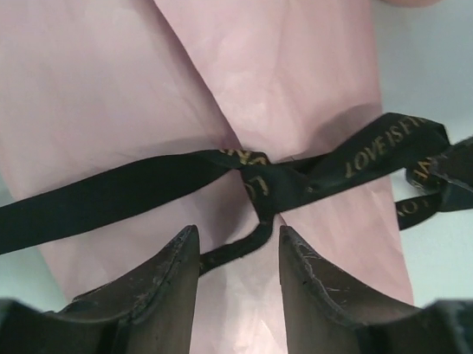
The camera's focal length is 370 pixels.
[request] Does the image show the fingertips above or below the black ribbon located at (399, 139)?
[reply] below
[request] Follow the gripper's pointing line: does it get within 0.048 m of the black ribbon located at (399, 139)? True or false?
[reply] false
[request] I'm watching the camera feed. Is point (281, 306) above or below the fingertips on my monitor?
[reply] below
